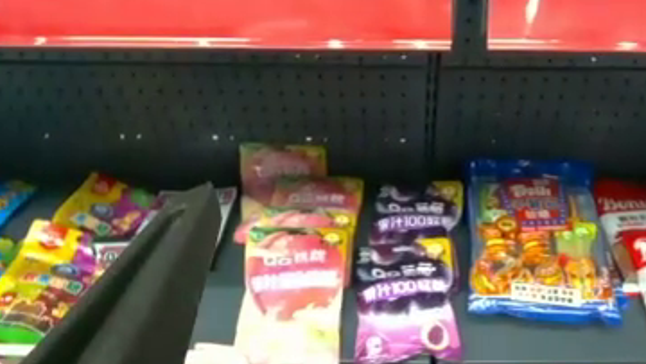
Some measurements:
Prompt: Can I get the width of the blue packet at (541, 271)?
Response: 6.0 inches.

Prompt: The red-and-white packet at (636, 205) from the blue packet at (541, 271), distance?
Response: 7.3 inches.

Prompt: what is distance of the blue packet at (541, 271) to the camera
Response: 25.2 inches.

